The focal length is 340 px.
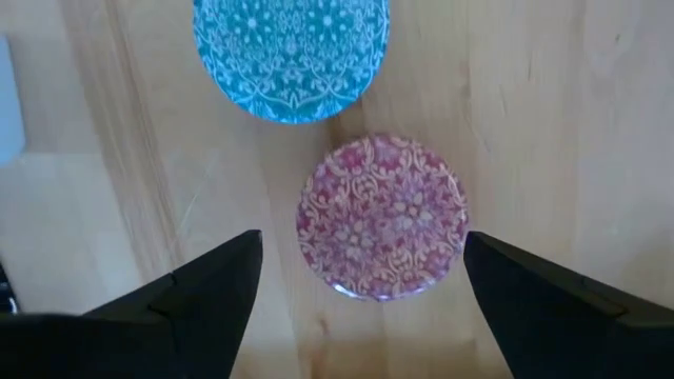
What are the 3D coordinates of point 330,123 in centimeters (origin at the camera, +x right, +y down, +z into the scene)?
(-0.3, -2.8, 14.8)

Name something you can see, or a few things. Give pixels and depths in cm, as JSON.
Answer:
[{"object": "pink coaster", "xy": [381, 215], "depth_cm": 11.6}, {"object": "blue patterned coaster", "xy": [292, 53], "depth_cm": 10.3}]

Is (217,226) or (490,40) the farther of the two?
(217,226)

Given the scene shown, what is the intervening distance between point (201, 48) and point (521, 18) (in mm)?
123

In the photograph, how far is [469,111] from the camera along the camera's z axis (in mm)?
146

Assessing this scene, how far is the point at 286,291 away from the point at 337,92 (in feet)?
0.345

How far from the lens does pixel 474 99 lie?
144 mm

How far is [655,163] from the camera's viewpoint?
15.0cm

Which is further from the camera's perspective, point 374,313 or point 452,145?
point 374,313

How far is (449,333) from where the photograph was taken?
173 mm

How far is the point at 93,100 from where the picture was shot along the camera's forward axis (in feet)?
0.483

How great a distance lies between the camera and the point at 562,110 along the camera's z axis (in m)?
0.145

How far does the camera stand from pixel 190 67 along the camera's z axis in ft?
0.469

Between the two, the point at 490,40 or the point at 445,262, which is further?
the point at 490,40

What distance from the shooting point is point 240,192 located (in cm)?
15.6

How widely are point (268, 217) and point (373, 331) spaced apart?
7.9 cm

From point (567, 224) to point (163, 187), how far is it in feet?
0.615

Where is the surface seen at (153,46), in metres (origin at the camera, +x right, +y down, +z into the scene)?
(-0.076, -0.059, 0.141)
